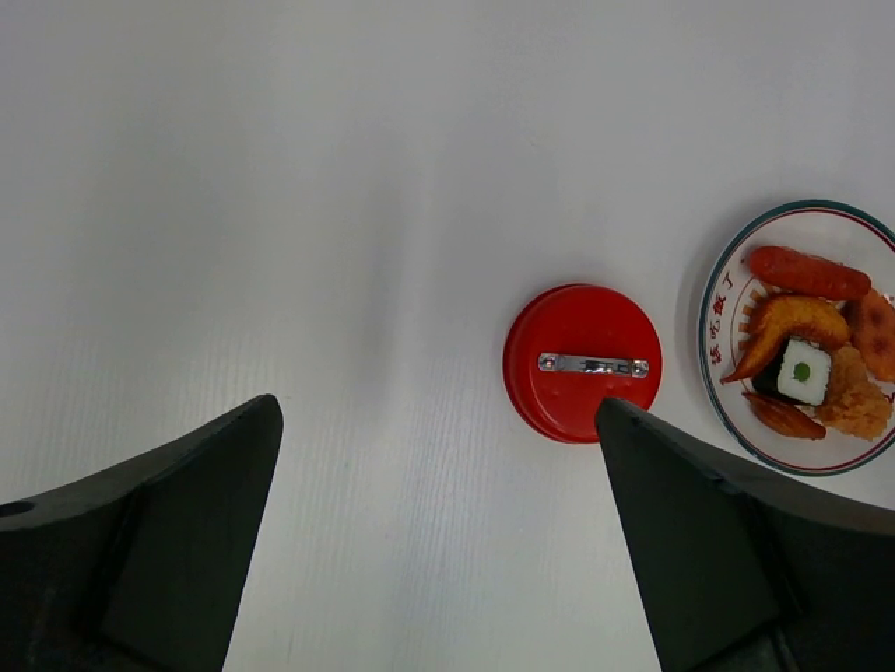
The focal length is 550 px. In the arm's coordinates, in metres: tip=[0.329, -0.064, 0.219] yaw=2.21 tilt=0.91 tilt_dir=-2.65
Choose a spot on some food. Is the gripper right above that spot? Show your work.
Food: at (788, 269)
Spot straight below the gripper: (383, 379)
Gap right in the image ~ 0.273 m
Gap up in the image ~ 0.079 m
Image right, in the arm's axes = (cos(yaw), sin(yaw)) = (cos(2.21), sin(2.21)) = (-0.597, 0.803)
Image up, in the arm's axes = (-sin(yaw), cos(yaw)) = (-0.803, -0.597)
Move = gap right * image right + gap up * image up = 0.273 * (-0.597, 0.803) + 0.079 * (-0.803, -0.597) = (-0.226, 0.172) m
Goal = tip + move = (0.329, -0.064) + (-0.226, 0.172) = (0.103, 0.108) m
Distance to move = sqrt((-0.226)**2 + 0.172**2) = 0.284 m
Lined up (within 0.02 m)? 0.284 >= 0.02, so no
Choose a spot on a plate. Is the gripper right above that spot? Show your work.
Plate: at (831, 230)
Spot straight below the gripper: (383, 379)
Gap right in the image ~ 0.326 m
Gap up in the image ~ 0.113 m
Image right, in the arm's axes = (cos(yaw), sin(yaw)) = (cos(2.21), sin(2.21)) = (-0.597, 0.803)
Image up, in the arm's axes = (-sin(yaw), cos(yaw)) = (-0.803, -0.597)
Move = gap right * image right + gap up * image up = 0.326 * (-0.597, 0.803) + 0.113 * (-0.803, -0.597) = (-0.285, 0.194) m
Goal = tip + move = (0.329, -0.064) + (-0.285, 0.194) = (0.044, 0.130) m
Distance to move = sqrt((-0.285)**2 + 0.194**2) = 0.345 m
Lined up (within 0.02 m)? 0.345 >= 0.02, so no
